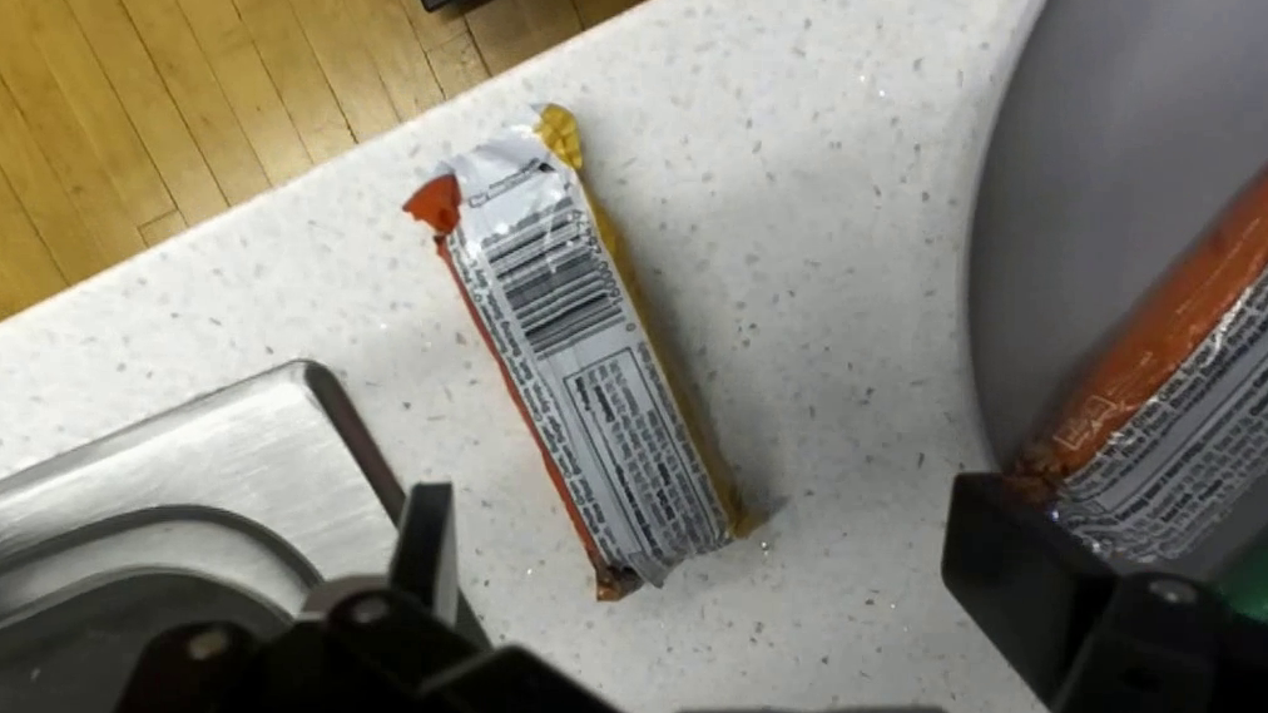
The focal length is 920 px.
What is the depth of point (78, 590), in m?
0.28
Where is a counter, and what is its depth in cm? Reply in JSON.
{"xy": [846, 335], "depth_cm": 23.8}
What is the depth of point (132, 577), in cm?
27.4
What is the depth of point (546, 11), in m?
1.02
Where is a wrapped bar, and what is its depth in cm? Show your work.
Pixel: (594, 367)
Edge pixels: (479, 144), (686, 558)
Span in pixels = sqrt((686 - 479)^2 + (558 - 144)^2) = 463 px
True span: about 11.6 cm
Depth = focal length * true span / span in pixels = 920 * 11.6 / 463 = 23.0 cm
